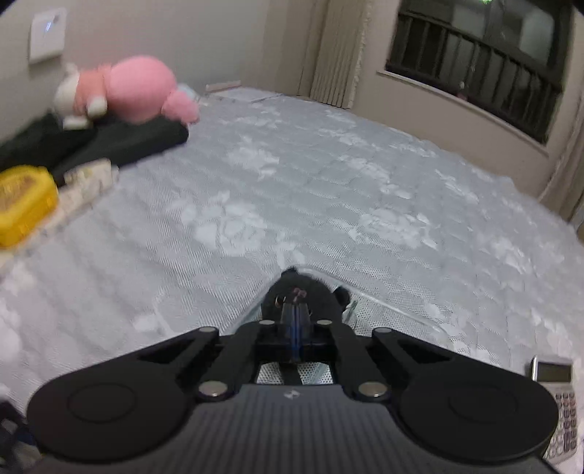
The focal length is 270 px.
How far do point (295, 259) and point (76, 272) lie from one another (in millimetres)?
294

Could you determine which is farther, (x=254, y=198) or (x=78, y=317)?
(x=254, y=198)

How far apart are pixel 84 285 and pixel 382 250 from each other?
41.7 centimetres

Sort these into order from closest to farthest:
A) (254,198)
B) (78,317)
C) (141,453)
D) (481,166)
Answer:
(141,453) < (78,317) < (254,198) < (481,166)

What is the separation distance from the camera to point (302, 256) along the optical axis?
0.358 m

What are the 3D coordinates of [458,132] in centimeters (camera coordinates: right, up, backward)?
(119.7, 81.3, -155.5)

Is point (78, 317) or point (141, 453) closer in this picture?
point (141, 453)

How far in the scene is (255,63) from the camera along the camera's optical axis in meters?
1.271

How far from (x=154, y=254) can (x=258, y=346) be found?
0.930 feet

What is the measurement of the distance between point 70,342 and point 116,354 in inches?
2.49

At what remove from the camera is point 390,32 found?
1398mm

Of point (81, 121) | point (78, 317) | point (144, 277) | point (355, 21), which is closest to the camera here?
point (78, 317)

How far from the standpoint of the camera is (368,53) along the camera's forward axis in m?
1.560

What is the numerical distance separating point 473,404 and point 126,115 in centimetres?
83.8

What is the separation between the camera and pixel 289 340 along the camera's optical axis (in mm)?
94

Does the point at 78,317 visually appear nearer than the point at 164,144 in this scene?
Yes

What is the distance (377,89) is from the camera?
5.535ft

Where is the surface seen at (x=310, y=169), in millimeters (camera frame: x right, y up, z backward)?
(39, 166, -569)

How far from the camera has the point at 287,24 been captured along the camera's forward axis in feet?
4.217

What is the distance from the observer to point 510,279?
394 millimetres

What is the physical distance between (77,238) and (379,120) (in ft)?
6.561

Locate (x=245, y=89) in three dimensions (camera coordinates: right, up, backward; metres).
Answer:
(-0.237, 0.800, -1.212)

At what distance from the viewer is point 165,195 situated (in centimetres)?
41.7
